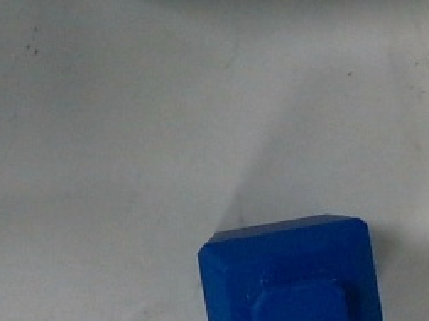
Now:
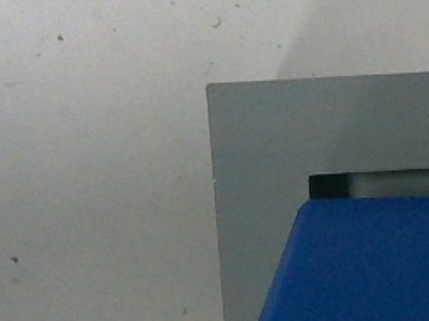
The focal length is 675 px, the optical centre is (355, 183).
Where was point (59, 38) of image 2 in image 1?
out of view
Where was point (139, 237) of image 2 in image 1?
out of view
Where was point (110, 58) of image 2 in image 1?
out of view
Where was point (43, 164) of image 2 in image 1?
out of view
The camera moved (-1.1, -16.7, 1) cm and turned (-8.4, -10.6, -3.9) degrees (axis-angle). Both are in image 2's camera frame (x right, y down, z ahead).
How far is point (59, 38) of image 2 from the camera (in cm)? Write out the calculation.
In image 1: out of view, so can't triangulate
Depth: about 21.7 cm
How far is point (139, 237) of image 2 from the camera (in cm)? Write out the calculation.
In image 1: out of view, so can't triangulate
Depth: about 22.3 cm
